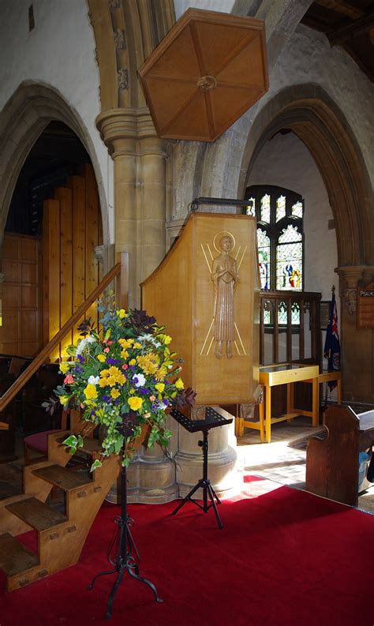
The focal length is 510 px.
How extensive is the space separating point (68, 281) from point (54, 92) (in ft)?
10.7

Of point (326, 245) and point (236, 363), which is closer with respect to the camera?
point (236, 363)

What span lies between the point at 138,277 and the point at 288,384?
3706 millimetres

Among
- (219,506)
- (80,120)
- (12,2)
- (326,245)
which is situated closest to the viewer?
(219,506)

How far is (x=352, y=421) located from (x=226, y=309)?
167 centimetres

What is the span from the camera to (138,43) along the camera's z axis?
409 cm

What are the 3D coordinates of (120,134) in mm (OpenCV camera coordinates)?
(-530, -1417, 4059)

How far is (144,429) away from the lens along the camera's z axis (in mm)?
2895

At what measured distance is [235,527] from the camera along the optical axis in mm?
3416

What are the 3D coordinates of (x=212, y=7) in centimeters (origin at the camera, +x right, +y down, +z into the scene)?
(20, -239, 399)

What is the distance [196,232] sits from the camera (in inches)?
109

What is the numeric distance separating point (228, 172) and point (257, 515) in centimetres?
261

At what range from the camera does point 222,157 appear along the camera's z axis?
4059 mm

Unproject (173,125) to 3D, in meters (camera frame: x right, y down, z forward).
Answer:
(-0.10, -1.38, 3.77)

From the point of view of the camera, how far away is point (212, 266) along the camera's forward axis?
2.81m

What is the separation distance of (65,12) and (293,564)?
5.24 metres

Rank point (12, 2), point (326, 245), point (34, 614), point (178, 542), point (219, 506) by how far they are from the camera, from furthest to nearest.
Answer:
point (326, 245) > point (12, 2) > point (219, 506) > point (178, 542) > point (34, 614)

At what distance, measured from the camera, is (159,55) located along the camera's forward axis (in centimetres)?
309

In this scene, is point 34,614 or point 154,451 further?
point 154,451

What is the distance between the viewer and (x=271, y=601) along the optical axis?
2.54 metres

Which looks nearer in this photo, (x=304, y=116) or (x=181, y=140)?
(x=181, y=140)

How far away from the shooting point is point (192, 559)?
2.99 m

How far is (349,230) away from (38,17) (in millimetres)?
4631
